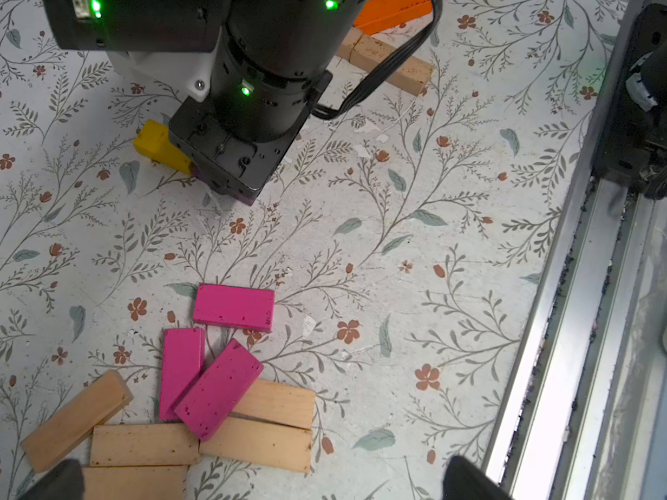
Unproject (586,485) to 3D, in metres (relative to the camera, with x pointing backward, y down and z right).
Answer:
(-0.268, 0.144, 0.160)

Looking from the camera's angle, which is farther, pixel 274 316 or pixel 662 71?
pixel 662 71

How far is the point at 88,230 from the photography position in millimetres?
283

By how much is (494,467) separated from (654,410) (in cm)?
11.7

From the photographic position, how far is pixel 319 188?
0.33 metres

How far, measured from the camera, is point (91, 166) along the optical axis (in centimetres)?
30.5

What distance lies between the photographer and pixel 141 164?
313mm

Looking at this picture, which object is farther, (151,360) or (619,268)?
(619,268)

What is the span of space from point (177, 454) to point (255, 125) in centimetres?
20.3

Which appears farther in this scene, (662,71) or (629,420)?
(662,71)

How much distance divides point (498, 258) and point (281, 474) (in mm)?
227

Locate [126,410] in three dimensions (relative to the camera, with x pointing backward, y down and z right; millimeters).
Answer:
(-238, 111, -150)

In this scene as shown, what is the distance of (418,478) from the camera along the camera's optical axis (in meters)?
0.25

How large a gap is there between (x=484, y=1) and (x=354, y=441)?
0.43 metres

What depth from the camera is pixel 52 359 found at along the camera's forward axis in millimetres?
241

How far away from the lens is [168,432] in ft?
0.74

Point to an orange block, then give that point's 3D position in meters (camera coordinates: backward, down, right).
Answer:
(393, 6), at (-0.396, -0.227, 0.055)

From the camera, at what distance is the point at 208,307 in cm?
25.9

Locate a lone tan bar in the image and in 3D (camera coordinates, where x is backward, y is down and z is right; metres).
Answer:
[413,76], at (-0.365, -0.148, 0.068)
